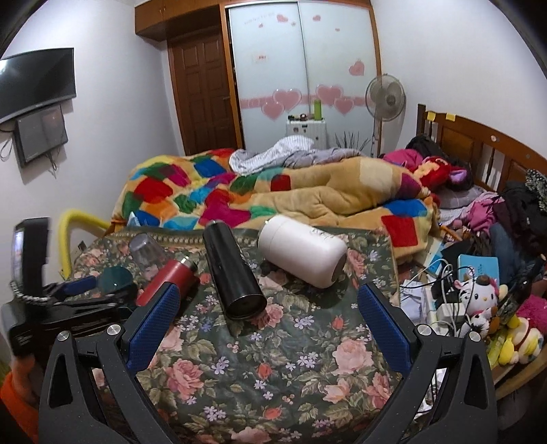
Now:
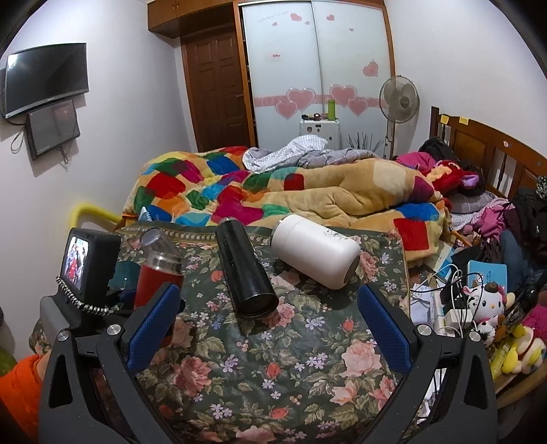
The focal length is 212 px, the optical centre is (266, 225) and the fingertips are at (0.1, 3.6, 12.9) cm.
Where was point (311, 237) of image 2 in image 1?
[297, 237]
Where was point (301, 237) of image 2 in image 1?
[287, 237]
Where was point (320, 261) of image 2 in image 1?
[307, 260]
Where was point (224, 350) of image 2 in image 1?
[215, 352]
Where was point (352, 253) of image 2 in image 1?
[339, 252]
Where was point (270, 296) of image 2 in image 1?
[258, 297]
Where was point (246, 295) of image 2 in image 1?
[234, 297]
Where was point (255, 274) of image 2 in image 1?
[243, 275]
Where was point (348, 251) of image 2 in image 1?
[335, 250]
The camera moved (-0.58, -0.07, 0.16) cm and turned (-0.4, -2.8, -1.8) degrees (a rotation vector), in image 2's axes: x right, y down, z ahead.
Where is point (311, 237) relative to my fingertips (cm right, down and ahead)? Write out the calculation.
Same point in image 1: (297, 237)
Lens distortion: small
Without the rotation = (297, 237) rotated by (0.4, 2.8, 1.8) degrees = (307, 237)
Shift in x = 307 - 311 = -4 px, too small to triangulate
Depth ≈ 30.8 cm
Right of the camera ≈ 6.7 cm
Down from the camera ≈ 1.8 cm
Offset = (right, down, depth) - fingertips = (6.7, 1.8, 30.8) - (0.1, 3.6, 12.9) = (6.6, -1.8, 17.9) cm
If I closed now, would that point be between the fingertips? no
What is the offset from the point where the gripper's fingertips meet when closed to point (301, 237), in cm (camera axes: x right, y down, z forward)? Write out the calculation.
Same point in image 1: (287, 237)
Lens distortion: small
Without the rotation = (287, 237) rotated by (0.4, 2.8, 1.8) degrees = (297, 236)
Shift in x = 297 - 301 = -4 px, too small to triangulate
Depth ≈ 31.6 cm
Right of the camera = (x - centre x) * depth / focal length = (301 - 266) * 31.6 / 212 = 5.2 cm
Down from the camera = (y - centre y) * depth / focal length = (237 - 225) * 31.6 / 212 = 1.8 cm
Offset = (right, down, depth) - fingertips = (5.2, 1.8, 31.6) - (0.1, 3.6, 12.9) = (5.1, -1.8, 18.7) cm
If I closed now, would that point be between the fingertips? no
